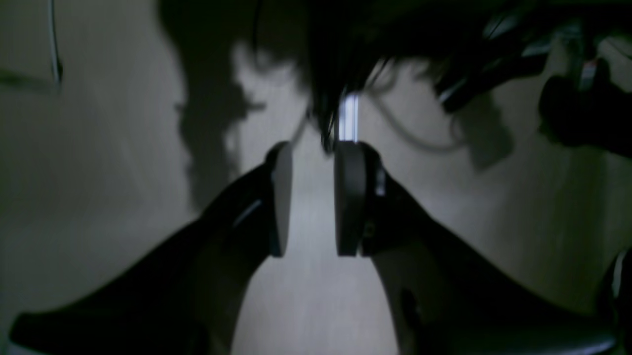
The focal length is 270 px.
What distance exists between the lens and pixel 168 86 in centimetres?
20.4
